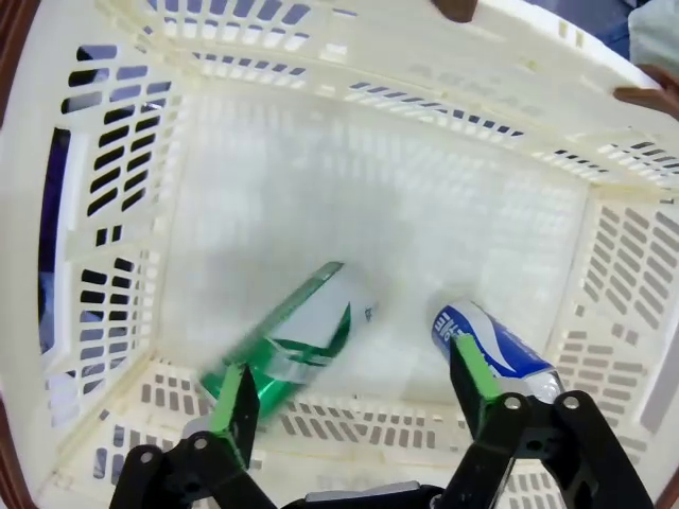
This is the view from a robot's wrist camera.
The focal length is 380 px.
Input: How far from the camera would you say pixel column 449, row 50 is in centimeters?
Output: ~13.8 cm
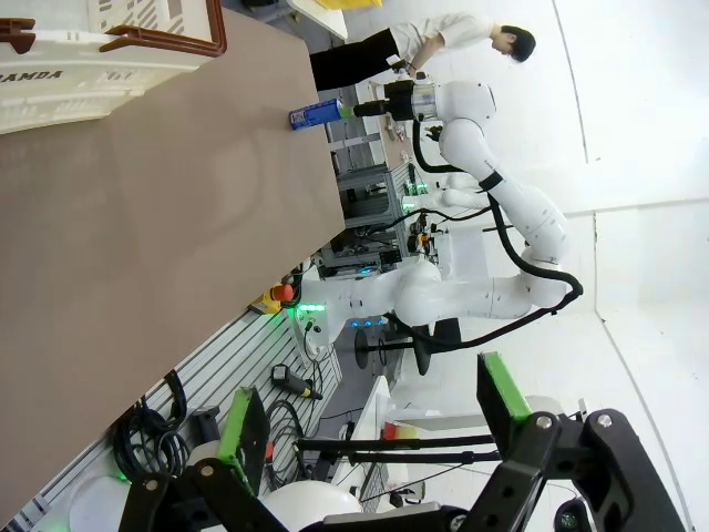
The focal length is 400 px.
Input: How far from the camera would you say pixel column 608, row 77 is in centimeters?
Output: ~345.5 cm
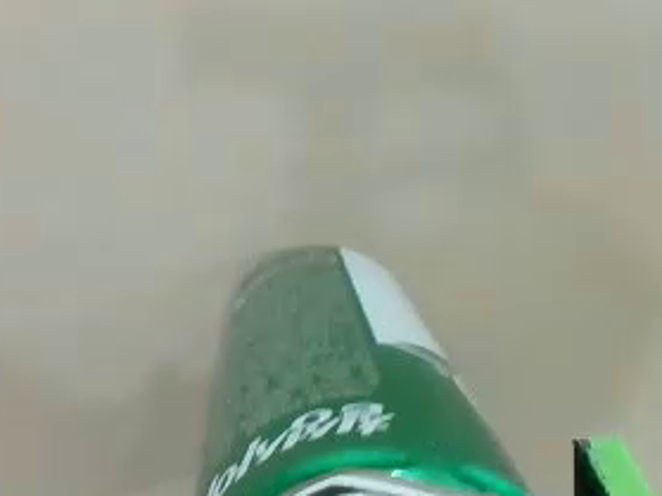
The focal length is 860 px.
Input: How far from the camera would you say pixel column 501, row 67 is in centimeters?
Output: ~22.6 cm
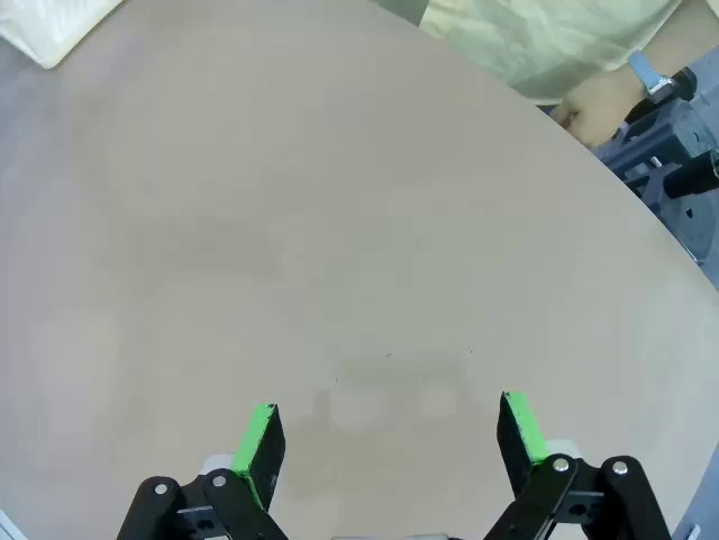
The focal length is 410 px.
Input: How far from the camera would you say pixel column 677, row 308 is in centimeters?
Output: ~31.6 cm
